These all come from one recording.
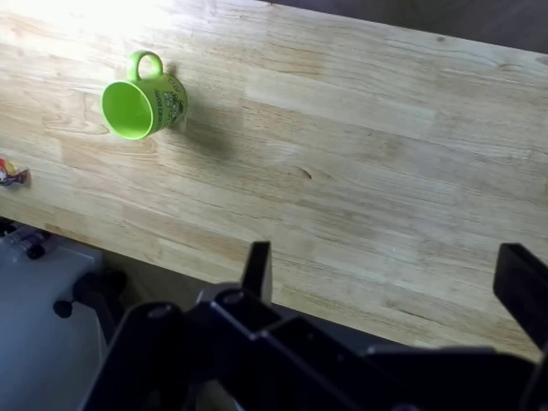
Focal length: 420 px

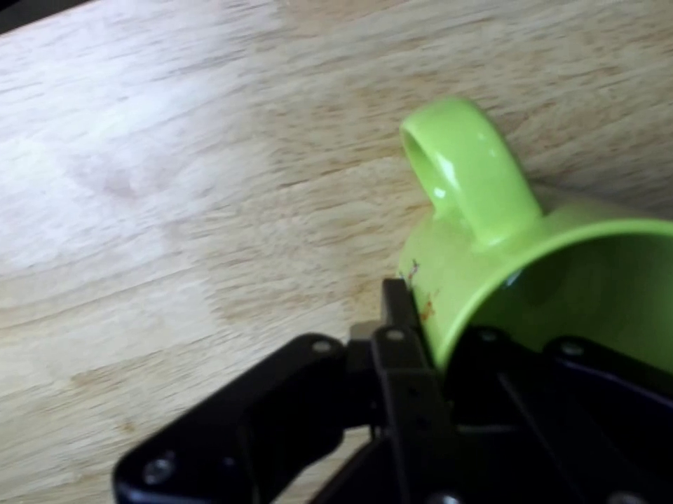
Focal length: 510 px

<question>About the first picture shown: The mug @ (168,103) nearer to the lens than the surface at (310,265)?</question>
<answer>yes</answer>
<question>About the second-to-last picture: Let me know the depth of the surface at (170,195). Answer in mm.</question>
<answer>Roughly 779 millimeters.</answer>
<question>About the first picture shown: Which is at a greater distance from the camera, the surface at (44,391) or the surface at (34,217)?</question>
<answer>Probably the surface at (44,391).</answer>
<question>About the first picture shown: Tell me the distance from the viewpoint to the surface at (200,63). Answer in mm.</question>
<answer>Roughly 648 millimeters.</answer>
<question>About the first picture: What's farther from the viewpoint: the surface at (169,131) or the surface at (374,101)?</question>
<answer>Farther: the surface at (169,131)</answer>
